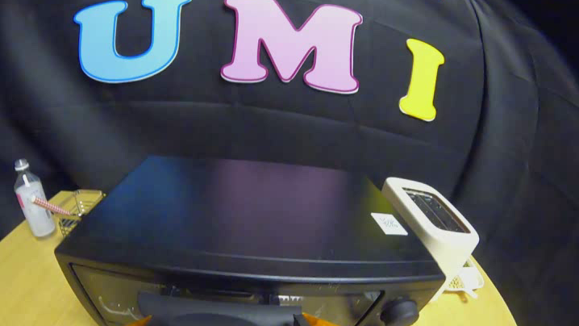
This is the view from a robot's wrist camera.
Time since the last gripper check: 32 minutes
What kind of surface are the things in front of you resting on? They are resting on a light yellowish table that looks like wood.
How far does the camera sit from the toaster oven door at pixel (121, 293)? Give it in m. Approx. 0.138 m
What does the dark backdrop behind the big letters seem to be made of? It seems to be made of fabric, as it hangs in folds and creases.
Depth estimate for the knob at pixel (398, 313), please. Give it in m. Approx. 0.164 m
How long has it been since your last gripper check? It has been 32 minutes since my last gripper check.
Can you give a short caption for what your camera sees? Black oven beneath colorful letters
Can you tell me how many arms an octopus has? An octopus has eight arms.
